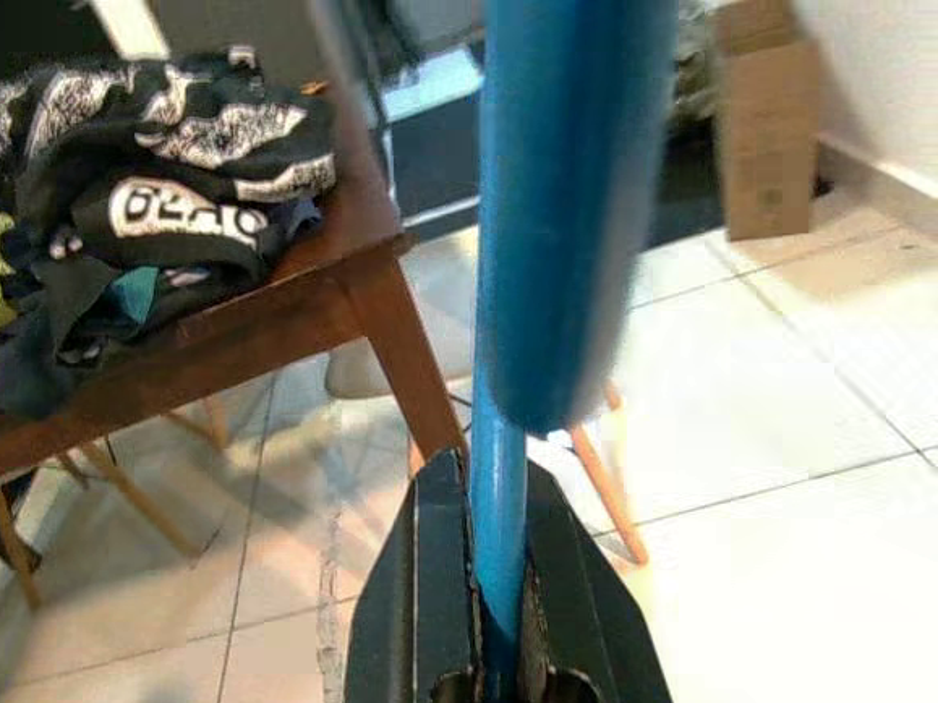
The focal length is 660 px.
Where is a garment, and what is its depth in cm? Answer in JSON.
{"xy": [133, 170], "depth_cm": 43.3}
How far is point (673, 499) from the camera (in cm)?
100.7
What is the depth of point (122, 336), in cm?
42.2
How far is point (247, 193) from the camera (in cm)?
43.7
